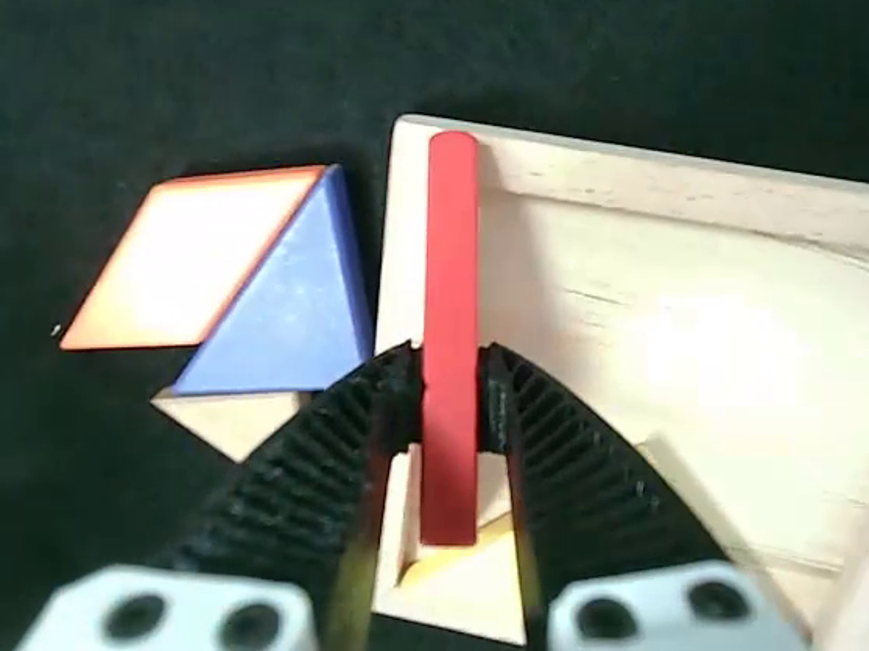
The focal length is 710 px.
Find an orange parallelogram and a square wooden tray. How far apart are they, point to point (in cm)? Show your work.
Orange parallelogram: at (187, 257), depth: about 15.0 cm
Square wooden tray: at (703, 204), depth: about 13.5 cm
Offset in the image plane: about 10.5 cm
Depth offset = 15.0 - 13.5 = 1.5 cm
Total distance = sqrt(offset in the image plane^2 + depth offset^2) = sqrt(10.5^2 + 1.5^2) = 10.6 cm
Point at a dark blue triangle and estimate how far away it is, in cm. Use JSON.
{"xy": [287, 306], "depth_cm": 15.0}
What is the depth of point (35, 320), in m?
0.168
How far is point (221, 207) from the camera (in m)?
0.145
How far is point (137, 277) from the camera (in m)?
0.154
